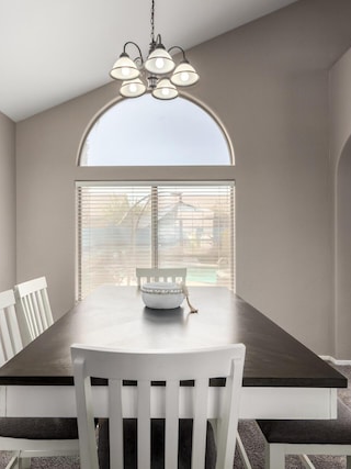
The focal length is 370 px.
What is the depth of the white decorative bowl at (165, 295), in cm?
208.2
